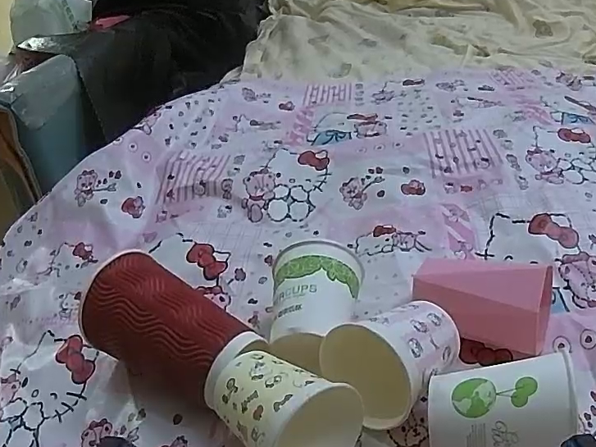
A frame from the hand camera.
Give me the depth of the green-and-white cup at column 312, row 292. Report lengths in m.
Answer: The green-and-white cup at column 312, row 292 sits about 0.343 meters away.
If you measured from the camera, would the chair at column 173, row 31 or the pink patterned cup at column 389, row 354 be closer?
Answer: The pink patterned cup is the nearer one.
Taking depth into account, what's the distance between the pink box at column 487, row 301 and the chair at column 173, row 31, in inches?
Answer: Just about 40.2 inches.
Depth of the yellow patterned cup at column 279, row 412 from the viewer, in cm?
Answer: Close to 25.9 centimeters.
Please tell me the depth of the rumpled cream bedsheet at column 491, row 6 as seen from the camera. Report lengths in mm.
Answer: Close to 1177 millimeters.
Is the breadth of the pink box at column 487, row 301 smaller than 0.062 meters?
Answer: nope
